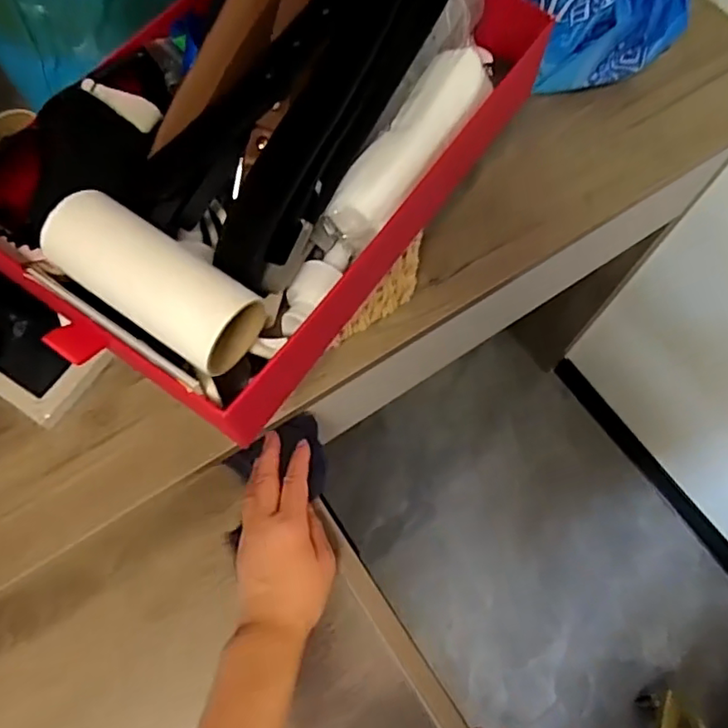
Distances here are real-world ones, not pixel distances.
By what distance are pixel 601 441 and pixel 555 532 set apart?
0.203m

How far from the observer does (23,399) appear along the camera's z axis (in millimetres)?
425

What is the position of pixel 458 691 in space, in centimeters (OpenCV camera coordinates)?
(16.2, 56.3, 102.2)

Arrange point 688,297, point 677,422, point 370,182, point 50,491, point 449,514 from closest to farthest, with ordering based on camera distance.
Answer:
point 370,182 → point 50,491 → point 688,297 → point 677,422 → point 449,514

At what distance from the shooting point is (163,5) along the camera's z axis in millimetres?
386

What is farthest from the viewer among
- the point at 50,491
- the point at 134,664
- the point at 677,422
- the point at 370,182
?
the point at 677,422

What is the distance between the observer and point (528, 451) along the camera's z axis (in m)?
1.179

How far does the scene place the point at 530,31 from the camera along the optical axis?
1.276 ft

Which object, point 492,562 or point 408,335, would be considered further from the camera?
point 492,562

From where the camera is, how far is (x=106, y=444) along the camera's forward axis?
17.24 inches

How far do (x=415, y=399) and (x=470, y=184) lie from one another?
27.41 inches

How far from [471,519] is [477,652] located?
0.230 m

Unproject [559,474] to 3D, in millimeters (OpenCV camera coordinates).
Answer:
(381, 216, 1161)

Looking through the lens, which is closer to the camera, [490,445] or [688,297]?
[688,297]

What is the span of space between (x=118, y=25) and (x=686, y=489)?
1.105 metres

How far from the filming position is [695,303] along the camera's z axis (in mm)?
892

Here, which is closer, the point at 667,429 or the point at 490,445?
the point at 667,429

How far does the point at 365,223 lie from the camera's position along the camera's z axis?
1.081ft

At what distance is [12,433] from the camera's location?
1.413ft

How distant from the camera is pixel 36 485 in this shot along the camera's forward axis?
422 mm

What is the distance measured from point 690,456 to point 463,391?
0.418 metres

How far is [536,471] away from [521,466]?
3.0 cm

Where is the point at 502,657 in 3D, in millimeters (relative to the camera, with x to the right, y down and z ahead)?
(243, 517, 1048)
